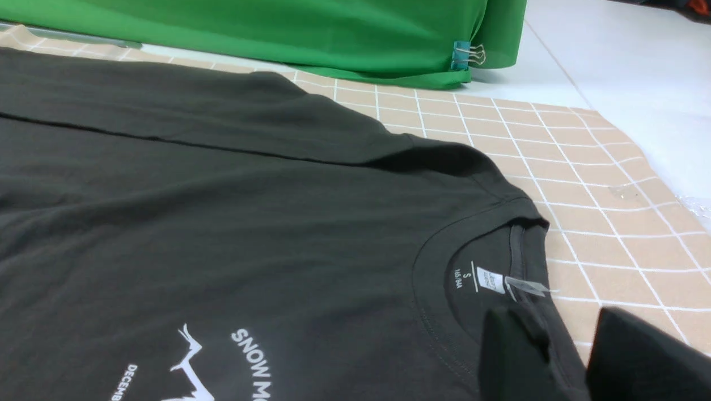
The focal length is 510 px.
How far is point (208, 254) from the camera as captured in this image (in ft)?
1.13

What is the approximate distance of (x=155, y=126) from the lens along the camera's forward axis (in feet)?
1.54

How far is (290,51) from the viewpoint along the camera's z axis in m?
0.63

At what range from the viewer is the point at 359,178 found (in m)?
0.44

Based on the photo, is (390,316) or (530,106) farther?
(530,106)

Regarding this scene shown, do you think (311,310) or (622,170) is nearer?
(311,310)

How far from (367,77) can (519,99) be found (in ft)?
0.62

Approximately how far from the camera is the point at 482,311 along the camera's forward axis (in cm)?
33.0

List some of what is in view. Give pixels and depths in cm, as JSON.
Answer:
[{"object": "neck label", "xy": [490, 279], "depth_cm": 35.6}, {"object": "binder clip", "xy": [466, 53], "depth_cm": 61.6}]

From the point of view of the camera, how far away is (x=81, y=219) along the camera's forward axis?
1.161 ft

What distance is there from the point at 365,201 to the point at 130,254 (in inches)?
6.96

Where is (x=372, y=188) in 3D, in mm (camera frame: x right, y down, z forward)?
(15, -10, 434)

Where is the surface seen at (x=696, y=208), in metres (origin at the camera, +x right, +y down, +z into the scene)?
(0.314, 0.008, 0.468)

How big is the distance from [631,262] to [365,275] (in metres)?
0.21

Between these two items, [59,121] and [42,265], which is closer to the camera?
[42,265]

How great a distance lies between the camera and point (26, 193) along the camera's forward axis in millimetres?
368

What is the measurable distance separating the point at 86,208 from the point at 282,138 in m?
0.18

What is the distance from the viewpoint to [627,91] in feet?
2.33
